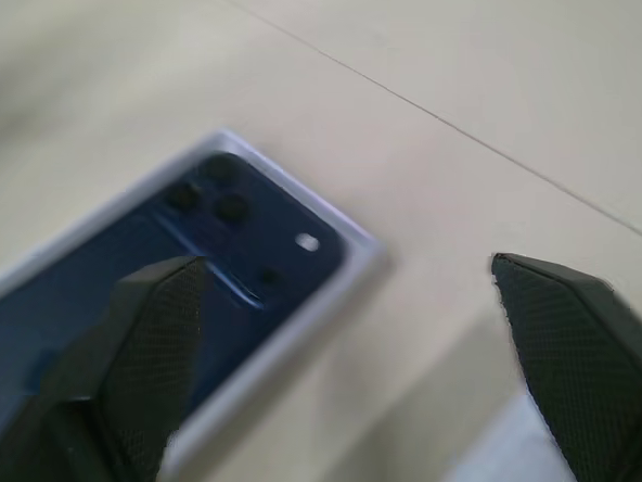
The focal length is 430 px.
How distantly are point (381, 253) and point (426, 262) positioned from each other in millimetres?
18

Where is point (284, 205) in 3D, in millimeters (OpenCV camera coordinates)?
(-15, -14, 173)

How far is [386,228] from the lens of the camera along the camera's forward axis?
0.583ft

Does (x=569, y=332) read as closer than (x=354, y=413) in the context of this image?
Yes

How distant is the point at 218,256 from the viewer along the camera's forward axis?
16.0 centimetres

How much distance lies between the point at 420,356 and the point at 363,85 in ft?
0.488

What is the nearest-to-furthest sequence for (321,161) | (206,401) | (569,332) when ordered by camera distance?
(569,332) → (206,401) → (321,161)

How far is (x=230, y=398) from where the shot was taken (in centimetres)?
13.9

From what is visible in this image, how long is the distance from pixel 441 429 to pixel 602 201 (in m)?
0.127

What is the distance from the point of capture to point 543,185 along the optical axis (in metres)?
0.194

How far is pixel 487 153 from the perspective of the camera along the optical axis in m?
0.204

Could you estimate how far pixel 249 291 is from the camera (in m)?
0.153

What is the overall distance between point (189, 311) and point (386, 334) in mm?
85

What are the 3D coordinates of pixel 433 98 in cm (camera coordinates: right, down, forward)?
(5.9, -7.5, 22.5)

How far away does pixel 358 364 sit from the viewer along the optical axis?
14.8 cm

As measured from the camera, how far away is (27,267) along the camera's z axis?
0.544ft

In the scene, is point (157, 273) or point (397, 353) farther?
point (397, 353)

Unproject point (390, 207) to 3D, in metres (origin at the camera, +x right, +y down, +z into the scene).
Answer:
(0.030, -0.014, 0.184)

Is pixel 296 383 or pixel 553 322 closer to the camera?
pixel 553 322

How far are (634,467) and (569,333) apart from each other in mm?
20

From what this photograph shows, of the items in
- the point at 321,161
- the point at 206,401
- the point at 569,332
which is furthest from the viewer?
the point at 321,161

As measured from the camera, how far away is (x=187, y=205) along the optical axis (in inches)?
6.82

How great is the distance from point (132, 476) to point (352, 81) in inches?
8.38
